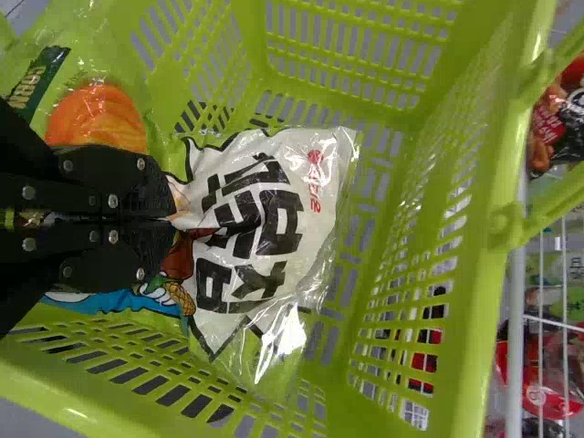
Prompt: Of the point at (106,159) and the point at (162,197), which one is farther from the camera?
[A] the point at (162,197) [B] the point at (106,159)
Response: [A]

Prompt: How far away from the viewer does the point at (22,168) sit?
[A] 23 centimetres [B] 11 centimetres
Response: [B]

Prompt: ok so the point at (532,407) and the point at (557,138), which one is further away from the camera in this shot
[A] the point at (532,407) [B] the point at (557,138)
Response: [A]

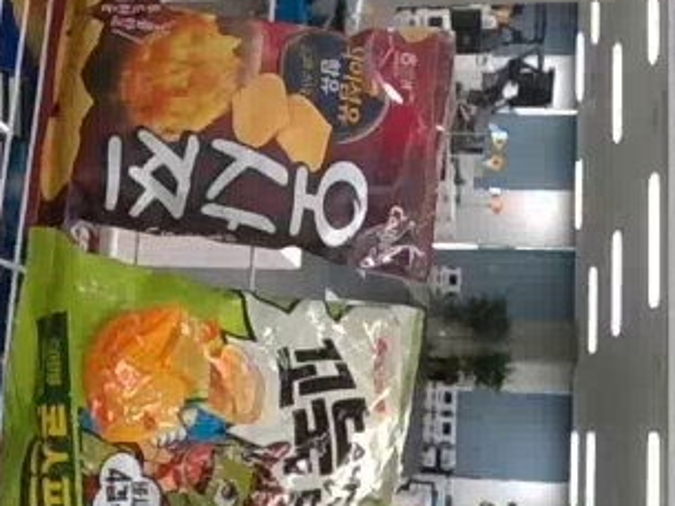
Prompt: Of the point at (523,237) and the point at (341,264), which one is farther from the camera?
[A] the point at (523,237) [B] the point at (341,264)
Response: [A]

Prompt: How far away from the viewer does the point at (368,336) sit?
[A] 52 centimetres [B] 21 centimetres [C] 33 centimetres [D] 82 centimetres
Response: [A]

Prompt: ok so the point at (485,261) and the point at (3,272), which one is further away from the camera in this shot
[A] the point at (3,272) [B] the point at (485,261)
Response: [B]

